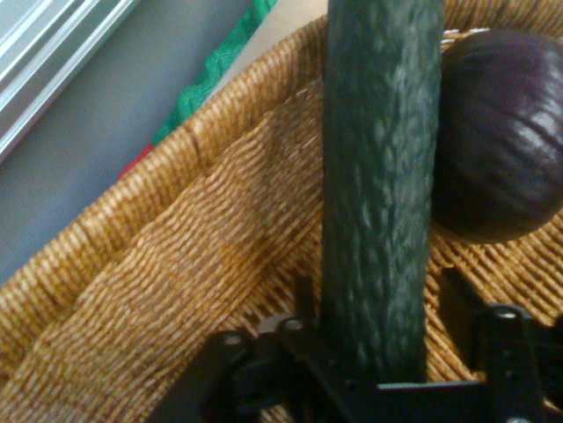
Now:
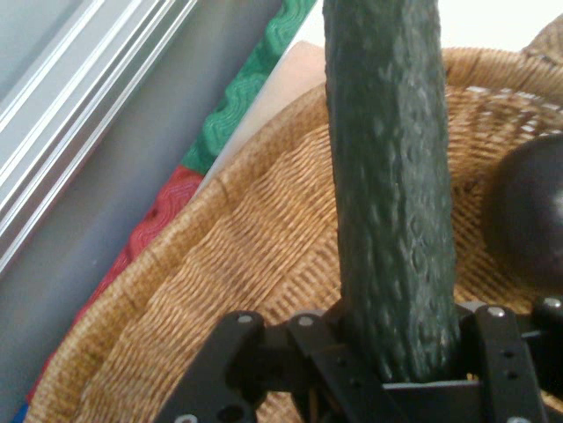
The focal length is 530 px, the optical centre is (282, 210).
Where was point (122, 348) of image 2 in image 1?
[39, 362]
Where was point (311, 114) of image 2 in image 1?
[320, 52]
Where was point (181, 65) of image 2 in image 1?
[155, 27]
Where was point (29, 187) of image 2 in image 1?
out of view
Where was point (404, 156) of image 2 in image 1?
moved
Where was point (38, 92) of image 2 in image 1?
out of view
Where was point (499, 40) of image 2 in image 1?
out of view
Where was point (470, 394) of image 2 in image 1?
on the gripper
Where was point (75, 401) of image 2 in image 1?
out of view
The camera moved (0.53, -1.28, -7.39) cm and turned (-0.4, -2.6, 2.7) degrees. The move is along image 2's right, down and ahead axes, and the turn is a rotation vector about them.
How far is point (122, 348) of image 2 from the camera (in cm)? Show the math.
In image 1: (39, 362)
Lens distortion: small
Corrected for the turn = (39, 362) rotated by (0.4, 2.6, -2.7) degrees = (75, 366)
Shift in x = 75 - 122 = -47 px
Pixels from centre = 75 - 282 = -207 px
Depth = (focal length · move right - pixels from centre · move ahead) / shift = (530 · 0.53 - (-207) · (-7.39)) / (-47) = (280.9 - 1529.73) / (-47) = -1248.83 / (-47) = 26.6 cm
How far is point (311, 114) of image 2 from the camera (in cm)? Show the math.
In image 1: (320, 52)
Lens distortion: small
Corrected for the turn = (320, 52) rotated by (0.4, 2.6, -2.7) degrees = (337, 45)
Shift in y = 45 - 114 = -69 px
Pixels from centre = 45 - 210 = -165 px
Depth = (focal length · move down - pixels from centre · move ahead) / shift = (530 · (-1.28) - (-165) · (-7.39)) / (-69) = (-678.4 - 1219.35) / (-69) = -1897.75 / (-69) = 27.5 cm
